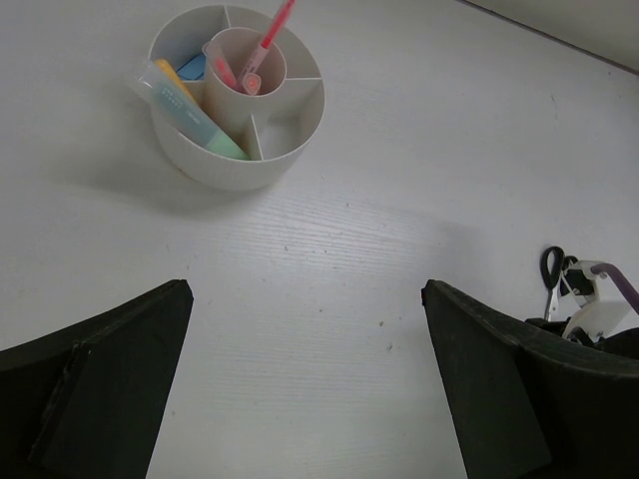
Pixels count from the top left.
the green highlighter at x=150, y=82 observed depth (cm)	26.9
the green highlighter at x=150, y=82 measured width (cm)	2.3
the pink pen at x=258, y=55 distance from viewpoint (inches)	12.4
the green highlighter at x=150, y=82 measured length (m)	0.090
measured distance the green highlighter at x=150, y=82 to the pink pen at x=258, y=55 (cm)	9.1
